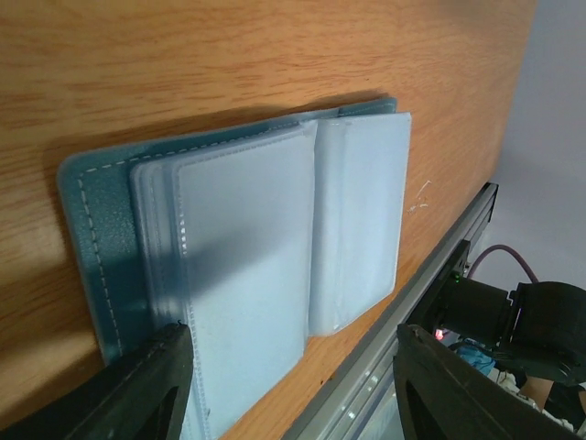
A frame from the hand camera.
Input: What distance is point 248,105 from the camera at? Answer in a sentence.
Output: From the lens, point 248,105 is about 10.5 cm away.
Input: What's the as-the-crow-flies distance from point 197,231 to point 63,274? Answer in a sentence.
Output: Going straight from point 197,231 to point 63,274 covers 3.0 cm.
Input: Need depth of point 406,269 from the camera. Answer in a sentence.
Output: Point 406,269 is at a depth of 29.1 cm.
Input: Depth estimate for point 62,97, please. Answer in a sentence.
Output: Point 62,97 sits 6.7 cm from the camera.
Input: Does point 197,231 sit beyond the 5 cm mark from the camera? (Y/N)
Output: Y
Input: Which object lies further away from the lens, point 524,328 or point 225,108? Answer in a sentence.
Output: Of point 524,328 and point 225,108, the more remote from the camera is point 524,328.
